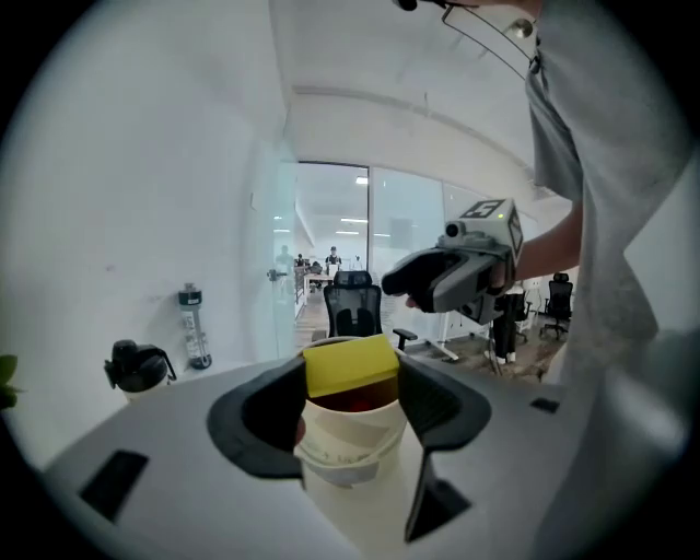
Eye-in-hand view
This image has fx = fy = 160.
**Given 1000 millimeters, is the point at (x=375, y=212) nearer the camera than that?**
no

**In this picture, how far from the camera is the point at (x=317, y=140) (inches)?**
65.0 inches or so.

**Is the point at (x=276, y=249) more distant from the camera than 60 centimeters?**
yes

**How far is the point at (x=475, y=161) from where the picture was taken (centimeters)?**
Maybe 195.5 centimeters.

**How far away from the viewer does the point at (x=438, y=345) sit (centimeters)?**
It's 194.9 centimeters away.

